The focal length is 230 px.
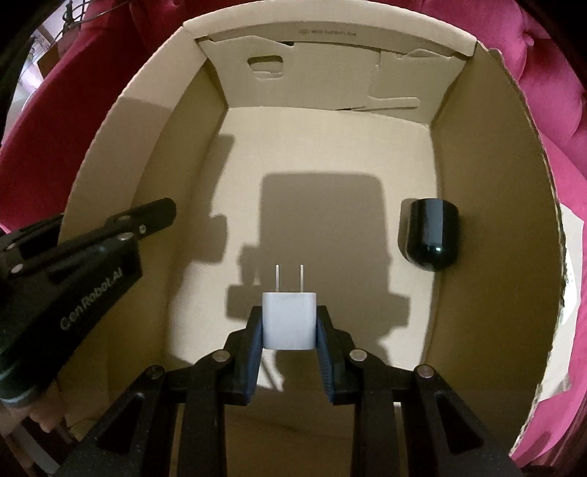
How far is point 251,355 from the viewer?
7.9cm

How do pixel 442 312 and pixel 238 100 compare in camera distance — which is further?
pixel 238 100

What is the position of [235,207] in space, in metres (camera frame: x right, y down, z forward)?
(-0.044, -0.037, 0.176)

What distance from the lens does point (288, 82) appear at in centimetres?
15.6

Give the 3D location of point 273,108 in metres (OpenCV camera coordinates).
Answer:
(-0.016, -0.142, 0.190)

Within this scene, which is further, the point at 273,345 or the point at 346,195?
the point at 346,195

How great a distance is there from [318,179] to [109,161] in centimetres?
14.7

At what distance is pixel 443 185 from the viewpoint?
0.15m

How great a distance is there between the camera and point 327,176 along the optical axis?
170 millimetres

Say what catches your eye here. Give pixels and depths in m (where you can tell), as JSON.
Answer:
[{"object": "open cardboard box", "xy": [495, 183]}, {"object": "white two-prong charger plug", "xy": [289, 319], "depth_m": 0.109}, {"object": "pale sheet", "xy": [570, 257]}]

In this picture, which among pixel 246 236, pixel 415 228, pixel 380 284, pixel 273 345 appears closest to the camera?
pixel 273 345

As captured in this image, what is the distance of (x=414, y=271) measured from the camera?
0.15 m

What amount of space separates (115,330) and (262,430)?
128 mm

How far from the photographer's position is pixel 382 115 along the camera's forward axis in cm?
17.1

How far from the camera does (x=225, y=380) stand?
67 mm

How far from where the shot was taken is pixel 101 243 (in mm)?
63

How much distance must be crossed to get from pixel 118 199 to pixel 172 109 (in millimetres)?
72

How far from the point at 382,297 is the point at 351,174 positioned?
0.10 meters
